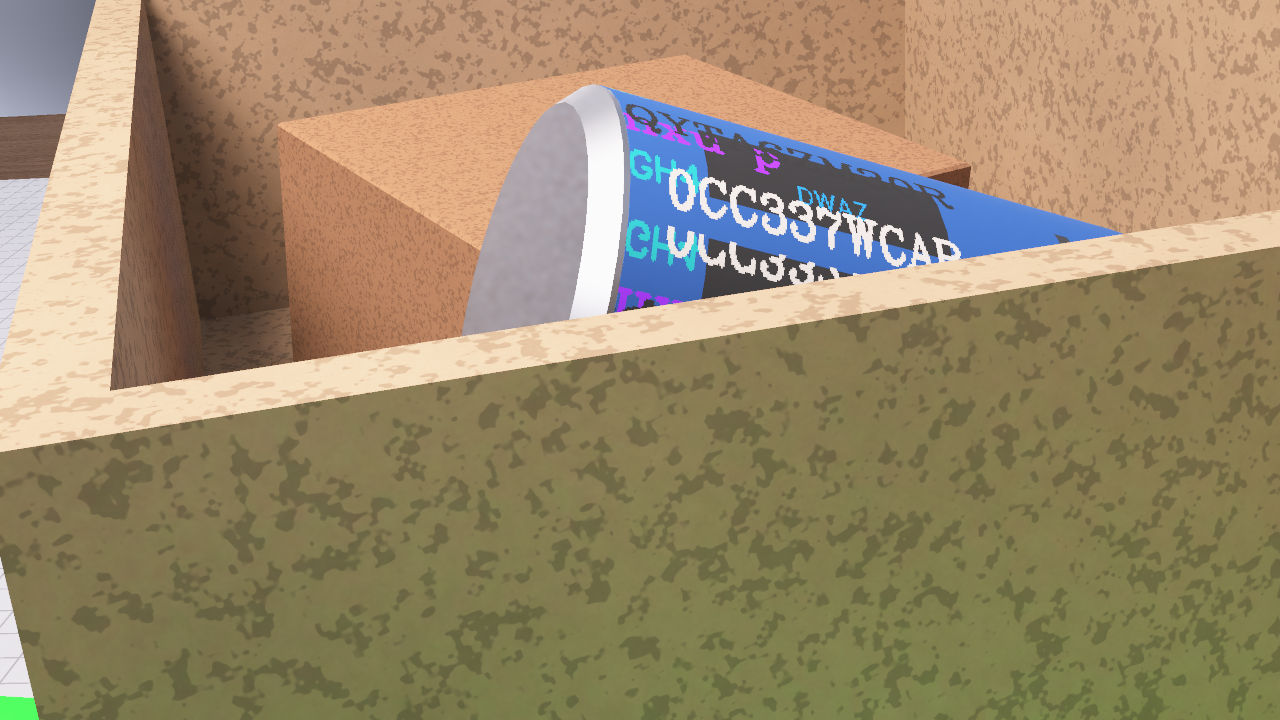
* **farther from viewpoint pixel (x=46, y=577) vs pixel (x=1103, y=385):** pixel (x=1103, y=385)
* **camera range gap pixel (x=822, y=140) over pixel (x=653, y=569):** 18.6 cm
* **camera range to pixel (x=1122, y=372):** 21.6 cm
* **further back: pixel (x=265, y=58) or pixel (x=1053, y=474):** pixel (x=265, y=58)
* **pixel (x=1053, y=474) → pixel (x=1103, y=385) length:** 1.4 cm
